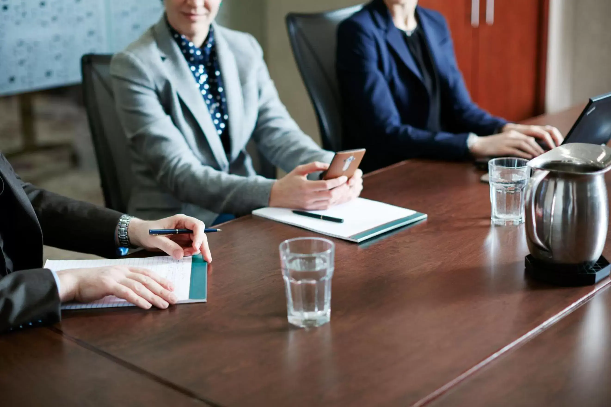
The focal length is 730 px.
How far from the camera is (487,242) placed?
55.3 inches

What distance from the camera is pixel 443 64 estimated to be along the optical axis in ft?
8.18

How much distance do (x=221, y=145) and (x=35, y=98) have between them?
1.67 m

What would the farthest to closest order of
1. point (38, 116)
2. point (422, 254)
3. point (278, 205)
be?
point (38, 116)
point (278, 205)
point (422, 254)

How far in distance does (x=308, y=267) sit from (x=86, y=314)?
35cm

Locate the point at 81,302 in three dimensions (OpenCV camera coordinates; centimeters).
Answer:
(-35, 15, 114)

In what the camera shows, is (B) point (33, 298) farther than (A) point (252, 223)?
No

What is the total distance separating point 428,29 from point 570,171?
140cm

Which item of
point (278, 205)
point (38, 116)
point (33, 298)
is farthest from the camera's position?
point (38, 116)

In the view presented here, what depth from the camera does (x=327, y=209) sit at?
5.27 ft

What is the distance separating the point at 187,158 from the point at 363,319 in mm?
960

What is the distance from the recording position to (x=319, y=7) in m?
3.74

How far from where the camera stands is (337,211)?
5.22 ft

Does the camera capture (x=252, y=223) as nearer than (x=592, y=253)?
No

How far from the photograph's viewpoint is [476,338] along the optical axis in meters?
1.01

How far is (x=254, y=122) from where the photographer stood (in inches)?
86.6

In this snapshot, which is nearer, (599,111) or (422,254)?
(422,254)

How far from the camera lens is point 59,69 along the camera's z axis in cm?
327

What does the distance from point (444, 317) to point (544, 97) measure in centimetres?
368

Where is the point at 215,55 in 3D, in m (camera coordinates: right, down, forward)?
(-0.26, -0.43, 2.11)

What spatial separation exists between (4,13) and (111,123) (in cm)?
137

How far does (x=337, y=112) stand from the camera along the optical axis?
2.39 meters

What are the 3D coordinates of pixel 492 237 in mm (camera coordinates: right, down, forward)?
(369, 67, 1432)
